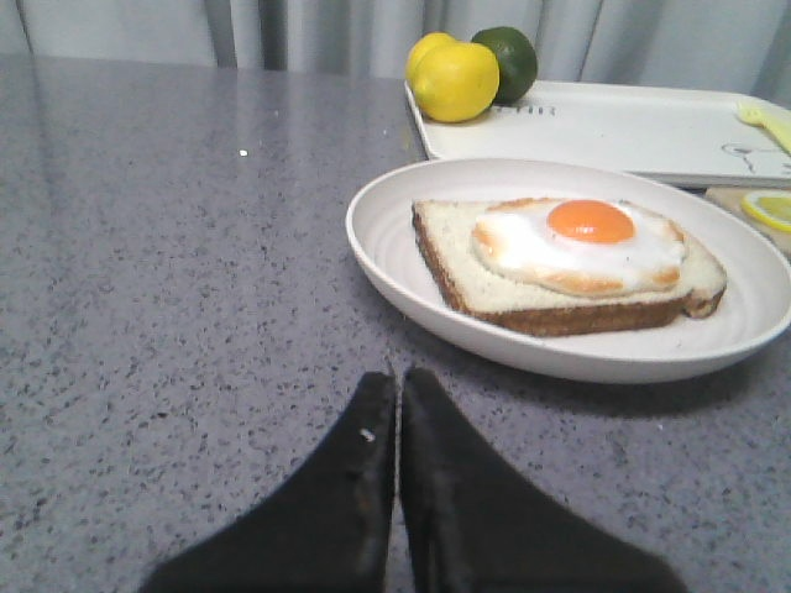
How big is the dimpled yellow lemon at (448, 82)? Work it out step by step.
Physical span: about 7.4 cm
Edge pixels: (413, 82), (498, 82)
Span in the image = 498 - 413 = 85 px
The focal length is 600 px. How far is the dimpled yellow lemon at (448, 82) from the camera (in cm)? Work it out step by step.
Depth = focal length * physical span / span in the image = 600 * 7.4 / 85 = 52.2 cm
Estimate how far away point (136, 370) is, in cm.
22.1
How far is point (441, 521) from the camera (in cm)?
6.8
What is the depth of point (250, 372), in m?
0.224
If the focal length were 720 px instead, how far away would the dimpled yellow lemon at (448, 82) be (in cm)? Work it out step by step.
Depth = focal length * physical span / span in the image = 720 * 7.4 / 85 = 62.7 cm
